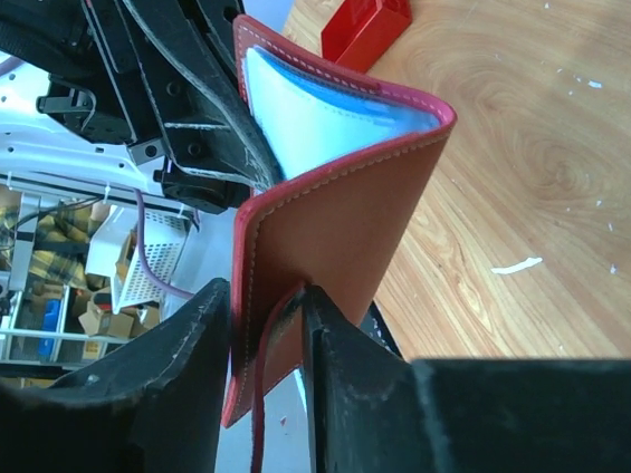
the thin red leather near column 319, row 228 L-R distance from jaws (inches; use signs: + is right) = +0.6
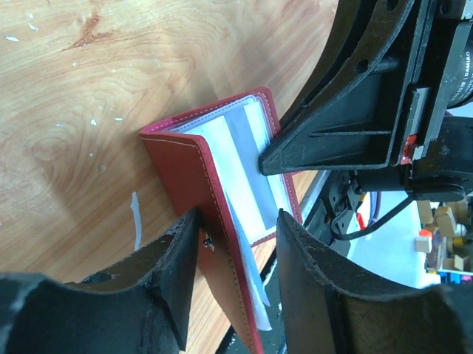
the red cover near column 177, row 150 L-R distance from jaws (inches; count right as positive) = -1.1
